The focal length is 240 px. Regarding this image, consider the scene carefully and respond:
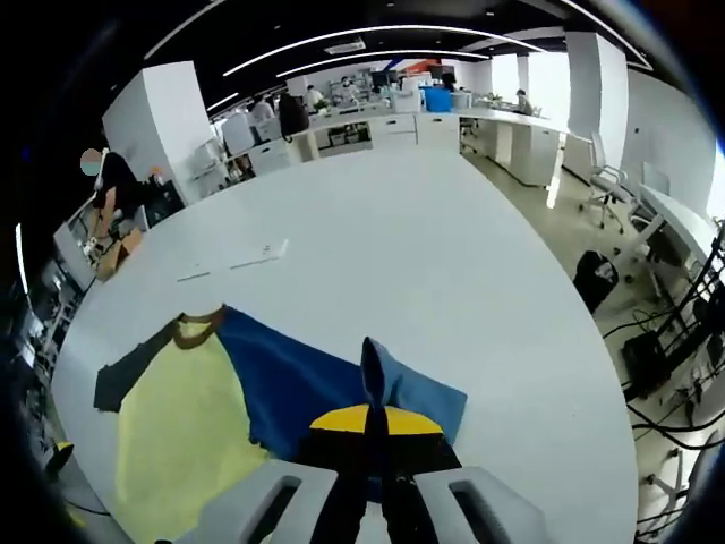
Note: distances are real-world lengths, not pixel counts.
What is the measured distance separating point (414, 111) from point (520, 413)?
2.244 meters

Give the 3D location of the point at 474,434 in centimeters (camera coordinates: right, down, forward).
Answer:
(8.5, 11.8, 16.3)

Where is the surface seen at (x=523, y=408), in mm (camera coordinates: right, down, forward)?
(136, 103, 165)

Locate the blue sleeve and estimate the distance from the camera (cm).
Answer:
(340, 385), 21.3 cm

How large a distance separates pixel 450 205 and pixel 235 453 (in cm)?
49.5

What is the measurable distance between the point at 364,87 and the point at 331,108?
861 millimetres

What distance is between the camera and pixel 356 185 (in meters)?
0.543

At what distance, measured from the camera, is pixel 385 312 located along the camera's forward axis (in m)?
0.275

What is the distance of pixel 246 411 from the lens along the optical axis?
0.656ft

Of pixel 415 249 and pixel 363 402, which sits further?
pixel 415 249

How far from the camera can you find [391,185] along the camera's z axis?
512mm

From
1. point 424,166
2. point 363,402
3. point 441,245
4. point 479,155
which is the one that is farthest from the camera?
point 479,155

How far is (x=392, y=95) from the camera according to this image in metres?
1.532

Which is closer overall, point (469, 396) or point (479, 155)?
point (469, 396)

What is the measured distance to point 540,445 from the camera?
0.452 feet

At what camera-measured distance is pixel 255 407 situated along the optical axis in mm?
204

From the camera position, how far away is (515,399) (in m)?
0.173

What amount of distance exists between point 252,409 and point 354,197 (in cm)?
44.7
